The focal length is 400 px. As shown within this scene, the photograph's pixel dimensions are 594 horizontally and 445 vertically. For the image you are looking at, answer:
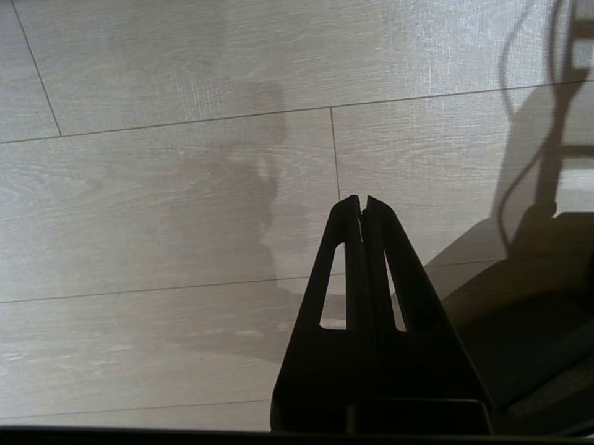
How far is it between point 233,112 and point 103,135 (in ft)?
0.472

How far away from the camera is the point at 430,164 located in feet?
1.393

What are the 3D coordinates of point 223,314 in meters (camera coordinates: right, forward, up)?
(-0.093, 0.523, -0.118)

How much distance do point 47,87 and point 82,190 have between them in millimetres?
111

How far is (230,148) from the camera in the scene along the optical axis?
1.428 feet

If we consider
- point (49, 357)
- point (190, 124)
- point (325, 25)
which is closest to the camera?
point (325, 25)

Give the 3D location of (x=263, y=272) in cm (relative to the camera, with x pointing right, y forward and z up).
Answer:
(-3.9, 49.3, -6.0)

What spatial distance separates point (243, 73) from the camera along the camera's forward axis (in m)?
0.404

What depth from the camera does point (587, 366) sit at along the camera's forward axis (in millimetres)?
276

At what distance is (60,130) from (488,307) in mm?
535

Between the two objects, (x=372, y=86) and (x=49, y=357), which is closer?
(x=372, y=86)

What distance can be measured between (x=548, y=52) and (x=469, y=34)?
8.0 centimetres

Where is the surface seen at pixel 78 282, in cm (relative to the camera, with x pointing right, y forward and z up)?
(-27.1, 52.1, -7.6)

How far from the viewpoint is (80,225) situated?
0.489m

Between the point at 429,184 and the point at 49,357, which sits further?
the point at 49,357

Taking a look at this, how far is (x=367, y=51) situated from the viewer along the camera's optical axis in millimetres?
386

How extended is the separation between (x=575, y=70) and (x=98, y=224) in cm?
53.7

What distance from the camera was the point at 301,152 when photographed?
43.1 centimetres

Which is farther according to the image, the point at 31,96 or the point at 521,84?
the point at 31,96

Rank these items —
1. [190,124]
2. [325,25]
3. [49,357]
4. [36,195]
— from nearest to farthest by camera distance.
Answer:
1. [325,25]
2. [190,124]
3. [36,195]
4. [49,357]

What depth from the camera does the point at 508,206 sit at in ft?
1.430

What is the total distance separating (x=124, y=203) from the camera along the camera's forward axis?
1.548ft

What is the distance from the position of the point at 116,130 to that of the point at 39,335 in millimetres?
320
